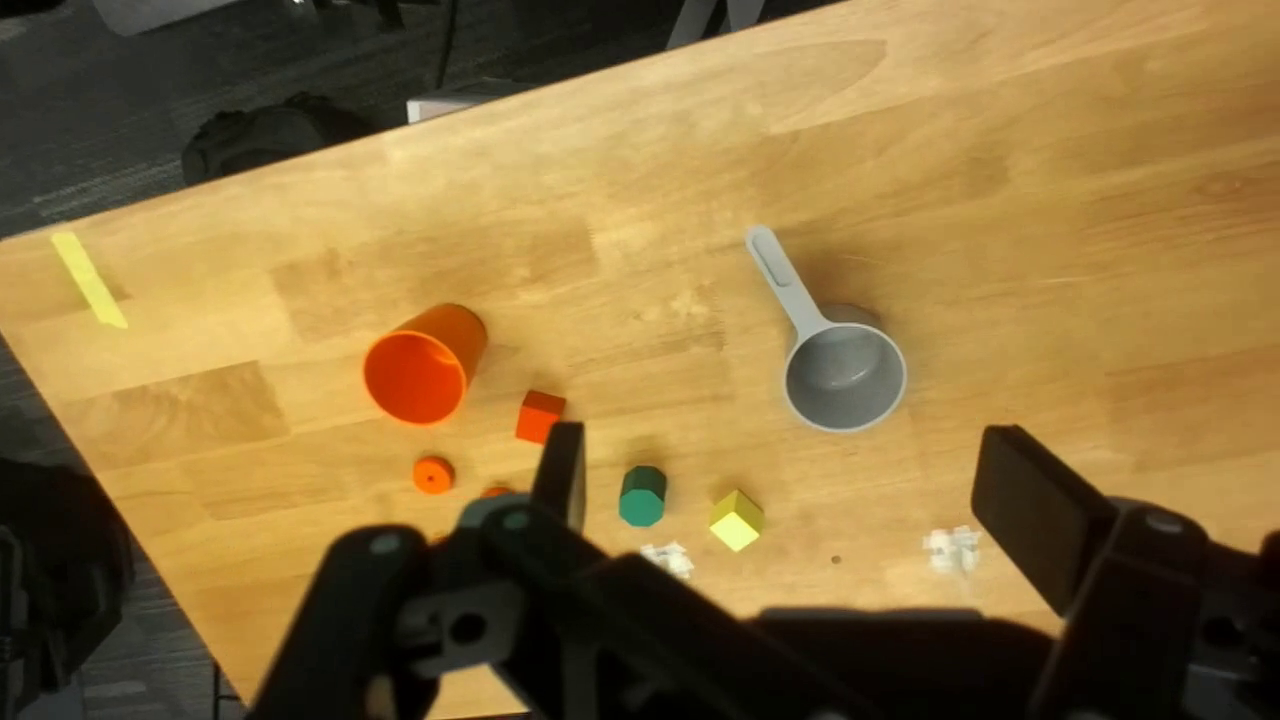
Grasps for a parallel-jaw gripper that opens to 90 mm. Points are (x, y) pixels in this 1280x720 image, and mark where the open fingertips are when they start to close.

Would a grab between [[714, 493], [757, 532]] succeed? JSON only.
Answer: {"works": true}

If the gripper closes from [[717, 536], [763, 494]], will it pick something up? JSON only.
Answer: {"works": true}

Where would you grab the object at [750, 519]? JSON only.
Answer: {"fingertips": [[711, 536], [765, 490]]}

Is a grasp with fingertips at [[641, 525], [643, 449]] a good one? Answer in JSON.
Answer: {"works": true}

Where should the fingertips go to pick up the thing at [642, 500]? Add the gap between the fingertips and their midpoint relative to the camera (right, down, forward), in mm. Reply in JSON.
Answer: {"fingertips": [[612, 482], [677, 494]], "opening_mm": 57, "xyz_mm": [2, 107, 633]}

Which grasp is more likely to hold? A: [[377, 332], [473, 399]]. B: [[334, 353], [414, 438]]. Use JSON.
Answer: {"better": "A", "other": "misses"}

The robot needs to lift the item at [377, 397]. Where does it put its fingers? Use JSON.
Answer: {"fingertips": [[381, 323], [475, 400]]}

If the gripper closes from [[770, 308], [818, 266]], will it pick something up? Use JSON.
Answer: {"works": true}

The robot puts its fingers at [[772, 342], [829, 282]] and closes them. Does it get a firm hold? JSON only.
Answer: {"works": true}

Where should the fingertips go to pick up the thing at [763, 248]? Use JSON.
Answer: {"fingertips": [[771, 311], [818, 267]]}

